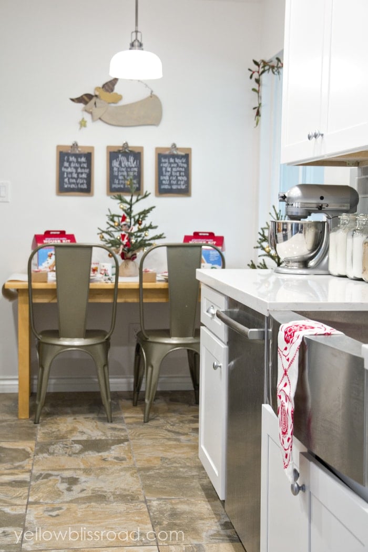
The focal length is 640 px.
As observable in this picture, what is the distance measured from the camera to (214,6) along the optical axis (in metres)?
3.97

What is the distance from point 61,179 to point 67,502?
211cm

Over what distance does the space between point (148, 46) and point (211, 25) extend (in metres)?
0.42

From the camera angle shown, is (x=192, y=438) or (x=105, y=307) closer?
(x=192, y=438)

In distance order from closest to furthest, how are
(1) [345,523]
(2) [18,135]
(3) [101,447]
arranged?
1. (1) [345,523]
2. (3) [101,447]
3. (2) [18,135]

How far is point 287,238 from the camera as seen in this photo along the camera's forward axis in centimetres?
244

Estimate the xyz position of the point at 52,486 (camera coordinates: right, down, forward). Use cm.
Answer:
(-53, 84, 257)

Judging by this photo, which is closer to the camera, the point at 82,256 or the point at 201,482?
the point at 201,482

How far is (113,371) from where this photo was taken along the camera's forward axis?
4086mm

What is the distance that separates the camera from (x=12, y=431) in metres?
3.23

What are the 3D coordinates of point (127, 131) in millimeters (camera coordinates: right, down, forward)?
(-350, -898, 3971)

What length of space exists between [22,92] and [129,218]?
991mm

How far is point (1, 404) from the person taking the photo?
12.2 feet

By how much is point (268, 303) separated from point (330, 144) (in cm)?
69

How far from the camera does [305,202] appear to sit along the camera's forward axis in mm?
2385

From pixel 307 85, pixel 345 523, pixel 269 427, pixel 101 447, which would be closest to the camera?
pixel 345 523

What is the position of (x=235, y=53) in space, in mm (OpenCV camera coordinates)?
(325, -1395, 4023)

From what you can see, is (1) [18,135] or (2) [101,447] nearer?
(2) [101,447]

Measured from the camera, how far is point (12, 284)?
11.2 feet

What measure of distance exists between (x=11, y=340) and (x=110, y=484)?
1636mm

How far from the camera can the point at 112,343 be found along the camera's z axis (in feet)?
13.3

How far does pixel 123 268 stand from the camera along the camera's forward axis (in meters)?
3.79

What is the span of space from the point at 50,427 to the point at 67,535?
1193mm
